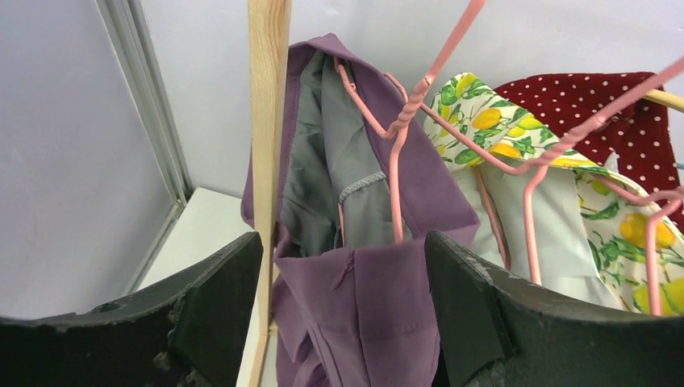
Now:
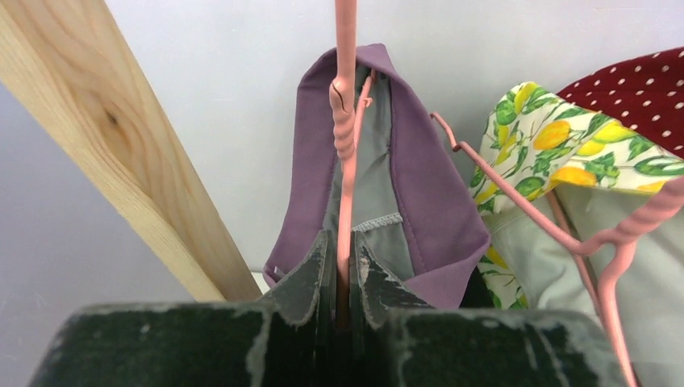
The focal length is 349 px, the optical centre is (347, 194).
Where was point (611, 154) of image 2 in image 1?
[529, 137]
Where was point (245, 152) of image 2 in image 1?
[235, 71]
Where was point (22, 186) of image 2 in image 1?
[19, 38]
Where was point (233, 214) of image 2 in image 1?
[203, 129]
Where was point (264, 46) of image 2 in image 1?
out of view
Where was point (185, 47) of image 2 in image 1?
out of view
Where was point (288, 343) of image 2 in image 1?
on the gripper
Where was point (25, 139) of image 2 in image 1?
out of view
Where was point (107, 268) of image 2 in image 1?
[78, 145]
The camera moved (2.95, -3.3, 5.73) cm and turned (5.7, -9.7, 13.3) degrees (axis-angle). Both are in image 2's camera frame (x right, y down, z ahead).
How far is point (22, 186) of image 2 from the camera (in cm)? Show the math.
Same point in image 1: (19, 38)
Lens distortion: small
Without the rotation = (19, 38) rotated by (-5.7, 9.7, -13.3) degrees = (104, 155)
Parallax in x = 104 - 22 = 82 px
Pixels from centre = 104 - 347 = -243 px
Depth = (focal length · move right - pixels from centre · move ahead) / parallax = (349 · 2.95 - (-243) · 5.73) / 82 = (1029.55 - (-1392.39)) / 82 = 2421.94 / 82 = 29.5 cm
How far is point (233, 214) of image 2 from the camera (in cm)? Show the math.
Same point in image 1: (203, 129)
Lens distortion: small
Without the rotation = (203, 129) rotated by (-5.7, 9.7, -13.3) degrees = (262, 193)
Parallax in x = 262 - 233 = 29 px
Pixels from centre = 262 - 347 = -85 px
Depth = (focal length · move right - pixels from centre · move ahead) / parallax = (349 · 2.95 - (-85) · 5.73) / 29 = (1029.55 - (-487.05)) / 29 = 1516.6 / 29 = 52.3 cm
